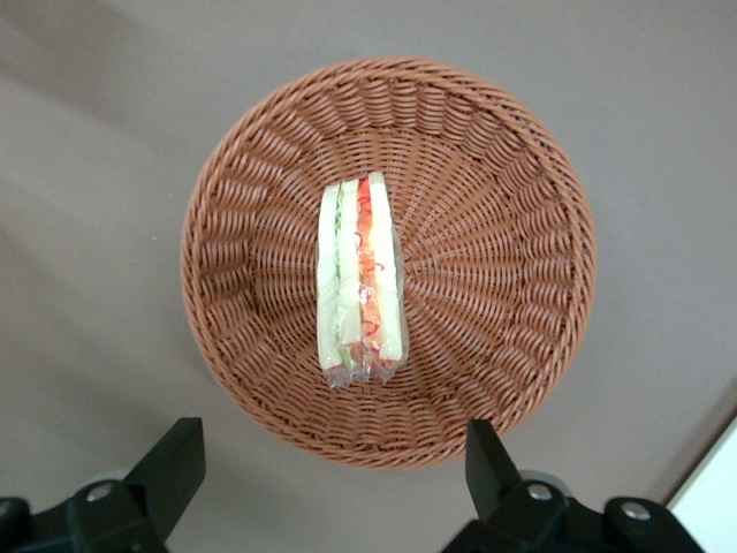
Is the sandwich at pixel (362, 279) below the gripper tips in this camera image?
No.
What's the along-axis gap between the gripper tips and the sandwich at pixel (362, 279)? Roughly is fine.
The sandwich at pixel (362, 279): 10 centimetres.
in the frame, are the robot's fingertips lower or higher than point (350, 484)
The robot's fingertips are higher in the frame.
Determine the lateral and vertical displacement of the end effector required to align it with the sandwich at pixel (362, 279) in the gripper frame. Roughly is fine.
Move 1 centimetre right and 4 centimetres up.
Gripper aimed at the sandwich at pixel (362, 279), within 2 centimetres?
No.
